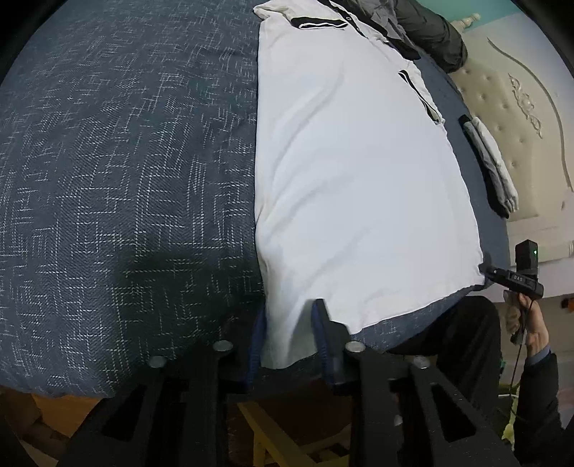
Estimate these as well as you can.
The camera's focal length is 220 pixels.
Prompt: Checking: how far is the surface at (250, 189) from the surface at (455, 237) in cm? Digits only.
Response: 31.4

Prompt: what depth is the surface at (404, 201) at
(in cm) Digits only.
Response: 21.1

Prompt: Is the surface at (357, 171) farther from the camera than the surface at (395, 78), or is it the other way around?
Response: surface at (395, 78)

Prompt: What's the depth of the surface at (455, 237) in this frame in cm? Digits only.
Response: 27.2

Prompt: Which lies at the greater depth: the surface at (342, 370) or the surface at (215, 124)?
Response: surface at (215, 124)

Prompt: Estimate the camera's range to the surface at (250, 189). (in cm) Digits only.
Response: 13.4

